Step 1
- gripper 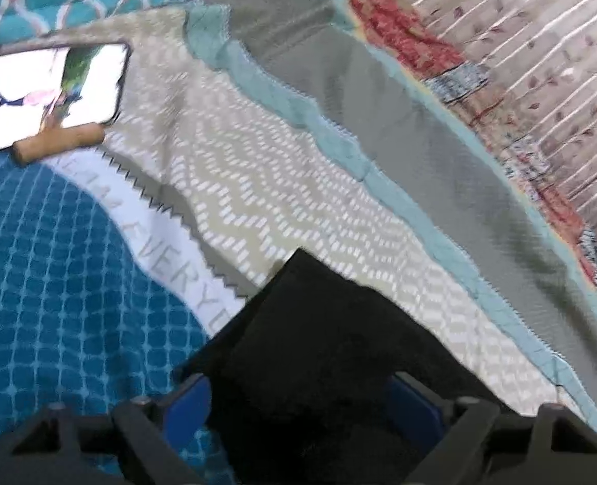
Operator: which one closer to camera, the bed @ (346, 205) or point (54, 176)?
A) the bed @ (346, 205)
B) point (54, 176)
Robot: B
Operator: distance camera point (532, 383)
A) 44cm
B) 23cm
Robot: A
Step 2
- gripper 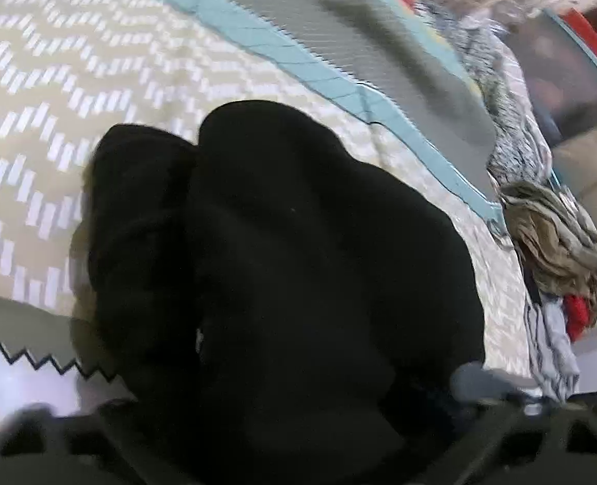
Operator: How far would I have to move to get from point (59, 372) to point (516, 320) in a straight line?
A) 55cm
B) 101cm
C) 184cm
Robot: A
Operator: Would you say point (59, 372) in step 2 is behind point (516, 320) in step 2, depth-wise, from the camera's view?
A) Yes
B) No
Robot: B
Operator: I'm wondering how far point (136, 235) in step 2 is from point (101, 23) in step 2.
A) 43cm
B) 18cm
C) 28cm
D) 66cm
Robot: B
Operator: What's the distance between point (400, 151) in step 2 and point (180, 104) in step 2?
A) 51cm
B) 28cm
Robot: B
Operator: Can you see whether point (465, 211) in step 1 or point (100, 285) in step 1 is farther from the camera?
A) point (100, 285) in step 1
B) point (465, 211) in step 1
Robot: B
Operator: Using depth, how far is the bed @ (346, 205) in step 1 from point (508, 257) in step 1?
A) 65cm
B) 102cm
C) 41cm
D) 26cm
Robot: C
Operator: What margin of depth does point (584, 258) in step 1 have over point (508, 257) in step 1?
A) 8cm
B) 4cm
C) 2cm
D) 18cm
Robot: D
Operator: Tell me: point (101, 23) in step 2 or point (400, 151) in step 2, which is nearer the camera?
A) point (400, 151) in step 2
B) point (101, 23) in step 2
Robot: B
